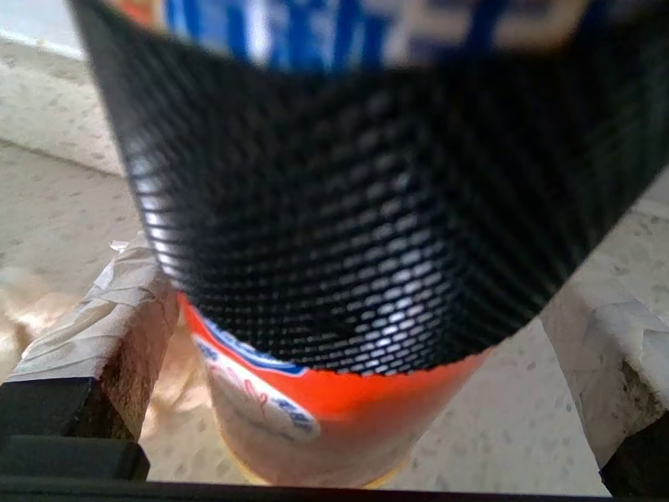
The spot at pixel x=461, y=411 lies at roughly 13.8 centimeters from the camera.
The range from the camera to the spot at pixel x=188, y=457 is 12.3 centimeters.
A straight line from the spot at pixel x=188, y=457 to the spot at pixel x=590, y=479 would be 11.5 centimeters long.
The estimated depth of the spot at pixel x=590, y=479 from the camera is 13.1 centimeters.
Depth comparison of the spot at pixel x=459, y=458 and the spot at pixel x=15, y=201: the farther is the spot at pixel x=15, y=201.
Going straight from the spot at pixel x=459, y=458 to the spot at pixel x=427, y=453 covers 0.9 centimeters.
